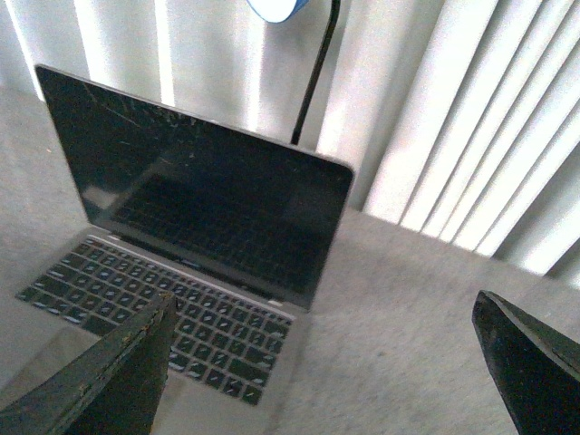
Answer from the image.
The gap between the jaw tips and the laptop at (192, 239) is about 32 cm.
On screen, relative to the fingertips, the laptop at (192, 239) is higher.
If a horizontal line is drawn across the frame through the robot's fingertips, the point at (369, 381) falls below it.
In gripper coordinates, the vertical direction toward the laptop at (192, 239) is down.
